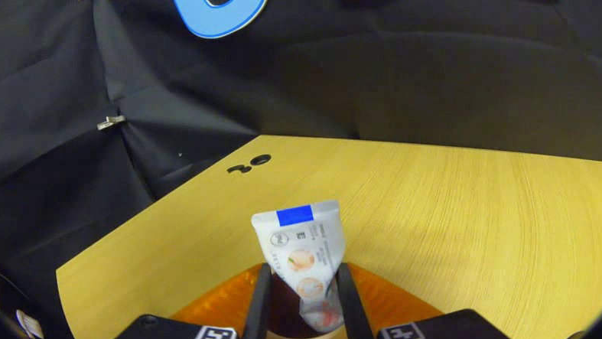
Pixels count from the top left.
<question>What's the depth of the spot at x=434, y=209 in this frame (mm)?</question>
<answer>302 millimeters</answer>
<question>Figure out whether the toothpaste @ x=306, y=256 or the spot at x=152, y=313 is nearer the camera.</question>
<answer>the toothpaste @ x=306, y=256</answer>
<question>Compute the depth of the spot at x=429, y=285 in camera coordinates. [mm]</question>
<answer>203 millimeters</answer>
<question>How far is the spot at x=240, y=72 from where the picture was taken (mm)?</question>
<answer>519 millimeters</answer>
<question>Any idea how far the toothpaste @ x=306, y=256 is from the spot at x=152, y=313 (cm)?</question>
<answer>30.5 centimeters</answer>
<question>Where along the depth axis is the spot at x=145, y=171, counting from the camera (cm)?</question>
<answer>82.7 centimeters</answer>
